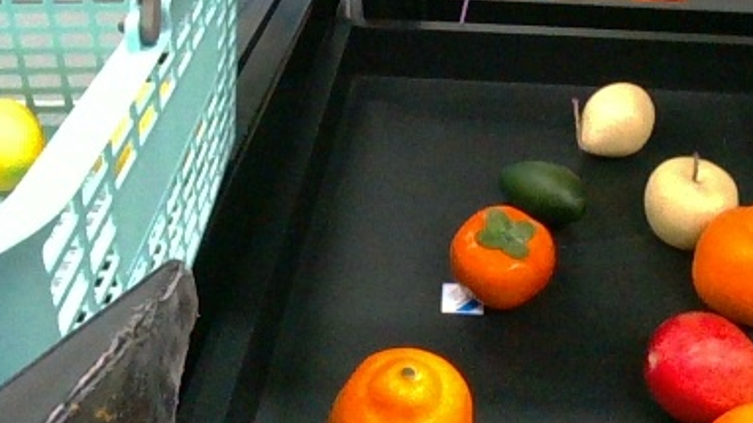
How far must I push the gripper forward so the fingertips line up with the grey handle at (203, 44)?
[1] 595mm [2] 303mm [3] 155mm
2
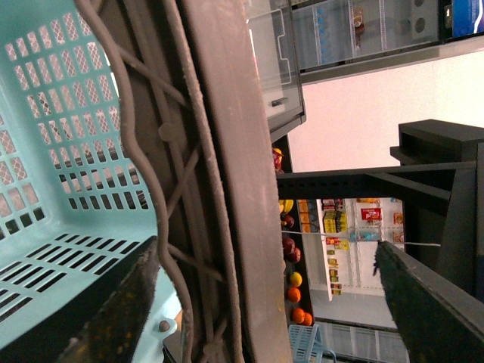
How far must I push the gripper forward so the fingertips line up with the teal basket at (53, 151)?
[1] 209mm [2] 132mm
1
